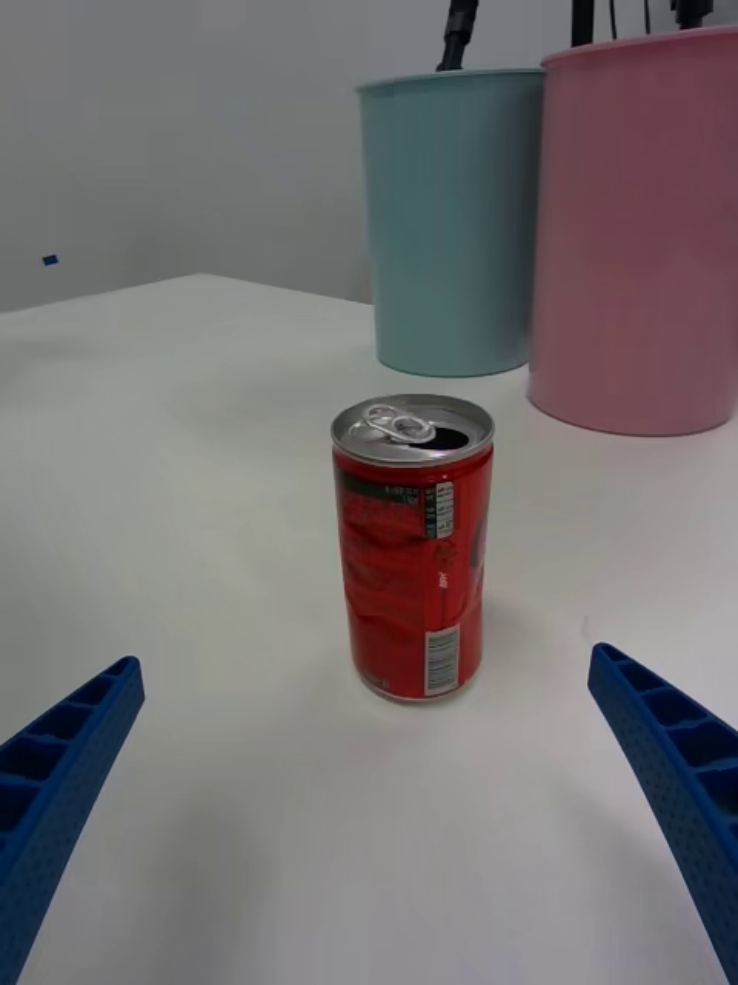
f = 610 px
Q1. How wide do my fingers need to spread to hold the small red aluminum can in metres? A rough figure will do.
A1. 0.05 metres

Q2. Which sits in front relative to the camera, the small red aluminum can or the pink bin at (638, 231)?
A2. The small red aluminum can

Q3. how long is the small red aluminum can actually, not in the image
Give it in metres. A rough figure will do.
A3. 0.11 metres

